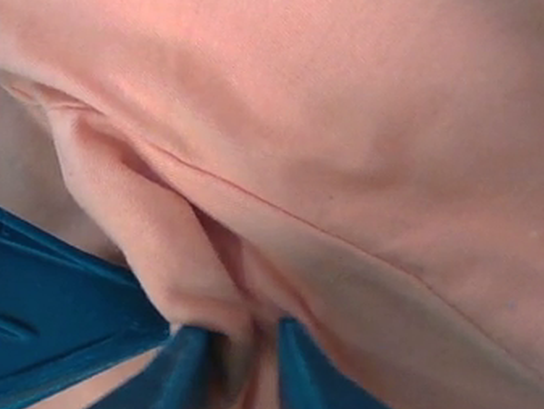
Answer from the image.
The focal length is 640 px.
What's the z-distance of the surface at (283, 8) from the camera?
Approximately 13.2 centimetres.
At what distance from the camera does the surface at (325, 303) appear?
It's 14.4 centimetres away.
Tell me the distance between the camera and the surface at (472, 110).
12.1 centimetres or so.
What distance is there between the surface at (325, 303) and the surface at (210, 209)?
My estimate is 3.4 centimetres.
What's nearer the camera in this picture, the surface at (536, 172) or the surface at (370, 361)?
It's the surface at (536, 172).
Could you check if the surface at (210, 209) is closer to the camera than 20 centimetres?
yep
